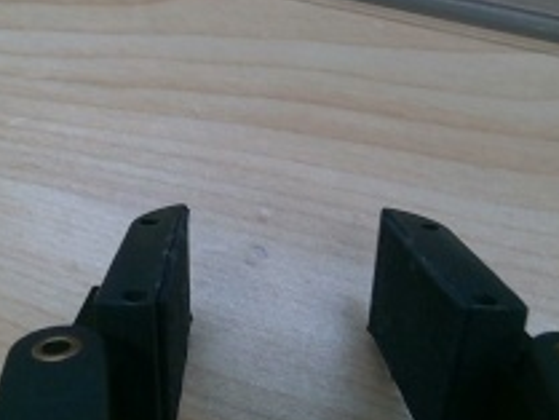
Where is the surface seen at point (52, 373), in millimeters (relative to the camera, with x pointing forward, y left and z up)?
(61, 25, -18)

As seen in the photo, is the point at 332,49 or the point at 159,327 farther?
the point at 332,49

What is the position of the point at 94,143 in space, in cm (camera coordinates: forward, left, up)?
(13.6, 4.4, 1.6)

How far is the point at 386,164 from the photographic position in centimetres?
13.7

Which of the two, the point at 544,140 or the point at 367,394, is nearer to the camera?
the point at 367,394

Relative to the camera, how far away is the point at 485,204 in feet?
0.435

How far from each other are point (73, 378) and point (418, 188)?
93 millimetres

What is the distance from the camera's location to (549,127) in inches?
5.73

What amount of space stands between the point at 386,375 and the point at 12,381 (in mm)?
71

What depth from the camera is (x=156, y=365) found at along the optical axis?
71 millimetres

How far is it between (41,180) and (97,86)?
0.030 meters

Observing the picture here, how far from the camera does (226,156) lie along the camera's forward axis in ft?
0.446

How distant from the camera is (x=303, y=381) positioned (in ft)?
0.357

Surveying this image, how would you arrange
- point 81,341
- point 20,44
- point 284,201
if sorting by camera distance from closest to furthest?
point 81,341
point 284,201
point 20,44

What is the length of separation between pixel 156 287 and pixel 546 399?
0.152 ft

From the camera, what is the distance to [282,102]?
5.72 inches

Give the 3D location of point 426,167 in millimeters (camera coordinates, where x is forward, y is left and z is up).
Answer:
(137, -34, 10)

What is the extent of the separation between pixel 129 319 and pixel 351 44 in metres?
0.111

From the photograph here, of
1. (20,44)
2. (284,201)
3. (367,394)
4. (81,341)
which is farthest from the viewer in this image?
(20,44)

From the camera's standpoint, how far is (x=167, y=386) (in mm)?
73

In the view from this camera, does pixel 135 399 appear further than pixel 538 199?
No

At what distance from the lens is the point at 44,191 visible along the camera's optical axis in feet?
0.421
